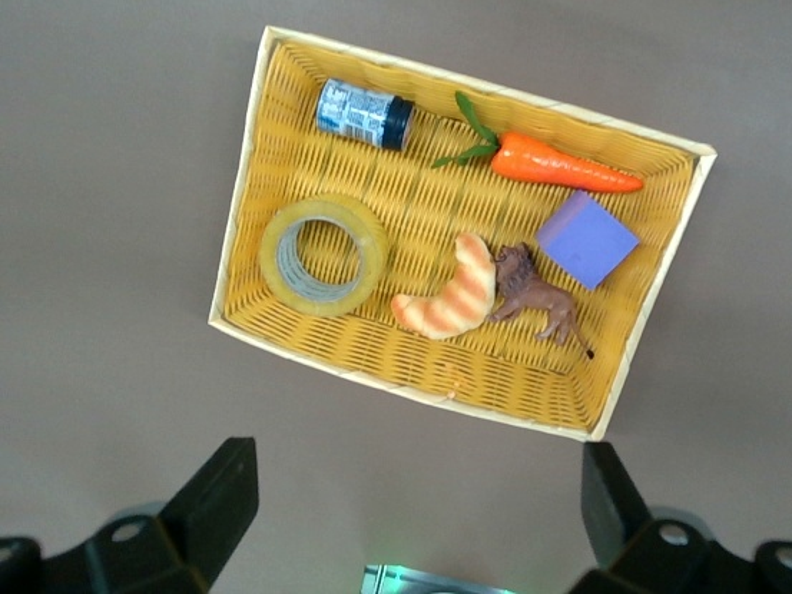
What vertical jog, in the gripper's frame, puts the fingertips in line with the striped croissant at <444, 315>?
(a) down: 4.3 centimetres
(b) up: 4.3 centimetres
(a)
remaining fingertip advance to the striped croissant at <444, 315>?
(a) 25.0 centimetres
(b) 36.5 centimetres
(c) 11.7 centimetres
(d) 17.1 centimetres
(b)
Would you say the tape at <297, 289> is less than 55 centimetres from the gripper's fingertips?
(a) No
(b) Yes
(b)
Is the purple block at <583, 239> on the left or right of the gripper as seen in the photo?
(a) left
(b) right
(b)
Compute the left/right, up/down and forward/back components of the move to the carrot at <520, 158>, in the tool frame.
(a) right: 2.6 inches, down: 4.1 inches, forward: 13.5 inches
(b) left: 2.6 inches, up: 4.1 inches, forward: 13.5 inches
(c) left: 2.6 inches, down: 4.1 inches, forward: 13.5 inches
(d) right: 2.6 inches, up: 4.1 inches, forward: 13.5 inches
(d)
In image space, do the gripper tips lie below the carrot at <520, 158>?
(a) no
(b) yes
(b)
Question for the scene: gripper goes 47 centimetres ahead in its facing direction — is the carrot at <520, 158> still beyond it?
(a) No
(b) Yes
(a)
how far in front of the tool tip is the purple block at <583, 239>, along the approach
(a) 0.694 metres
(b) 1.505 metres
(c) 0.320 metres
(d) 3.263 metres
(c)
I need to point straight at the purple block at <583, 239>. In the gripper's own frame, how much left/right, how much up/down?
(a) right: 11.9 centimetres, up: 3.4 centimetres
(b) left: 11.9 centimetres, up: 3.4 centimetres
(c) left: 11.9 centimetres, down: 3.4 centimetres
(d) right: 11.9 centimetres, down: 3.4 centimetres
(a)
